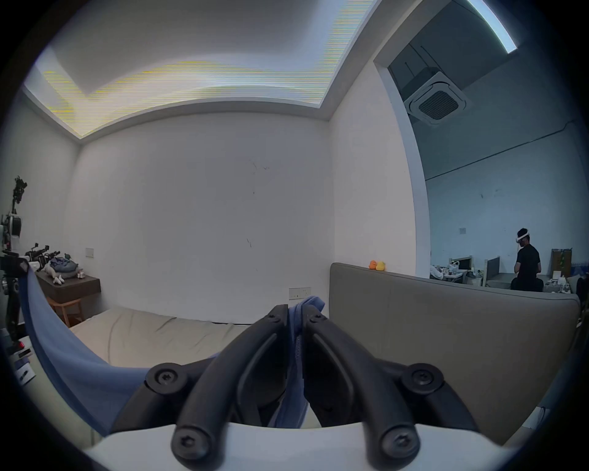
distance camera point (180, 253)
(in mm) 1173 mm
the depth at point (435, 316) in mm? 403 mm
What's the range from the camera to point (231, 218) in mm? 1274 mm
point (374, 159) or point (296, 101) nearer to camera Point (374, 159)
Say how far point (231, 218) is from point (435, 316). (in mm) 1340 mm
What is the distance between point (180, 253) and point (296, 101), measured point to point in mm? 1631 mm
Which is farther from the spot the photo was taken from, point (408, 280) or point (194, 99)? Point (194, 99)
